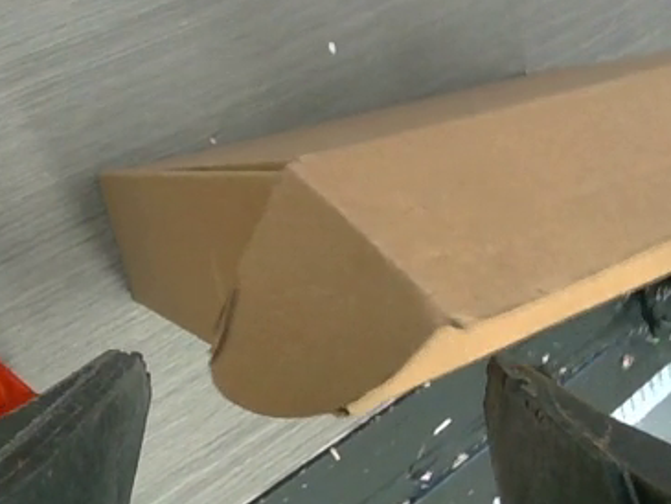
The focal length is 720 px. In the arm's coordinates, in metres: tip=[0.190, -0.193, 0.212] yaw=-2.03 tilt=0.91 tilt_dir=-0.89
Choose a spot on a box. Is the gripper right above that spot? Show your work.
Box: at (513, 221)
Going straight down, the gripper lands at: (104, 290)
Error right in the picture ~ 0.041 m
Error up in the picture ~ 0.030 m
Picture right, in the arm's axes = (cos(yaw), sin(yaw)) = (cos(-2.03), sin(-2.03)) = (-0.443, -0.896)
Picture up, in the arm's axes = (-sin(yaw), cos(yaw)) = (0.896, -0.443)
Move = error right * picture right + error up * picture up = 0.041 * (-0.443, -0.896) + 0.030 * (0.896, -0.443) = (0.009, -0.050) m
Target = tip + move = (0.190, -0.193) + (0.009, -0.050) = (0.199, -0.243) m
Distance to move = sqrt(0.009**2 + (-0.050)**2) = 0.051 m
Lined up (within 0.02 m)? 0.051 >= 0.02, so no
